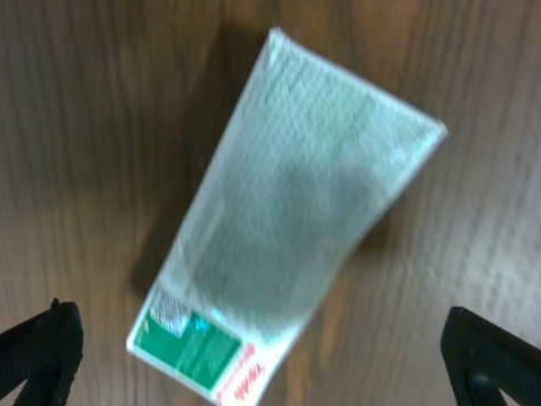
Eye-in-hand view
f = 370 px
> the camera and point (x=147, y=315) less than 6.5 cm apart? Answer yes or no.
No.
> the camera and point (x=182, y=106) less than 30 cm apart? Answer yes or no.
Yes.
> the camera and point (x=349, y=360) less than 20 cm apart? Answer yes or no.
Yes.
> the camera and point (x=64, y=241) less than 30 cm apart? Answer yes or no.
Yes.
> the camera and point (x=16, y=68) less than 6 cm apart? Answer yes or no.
No.
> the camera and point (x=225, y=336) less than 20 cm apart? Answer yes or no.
Yes.
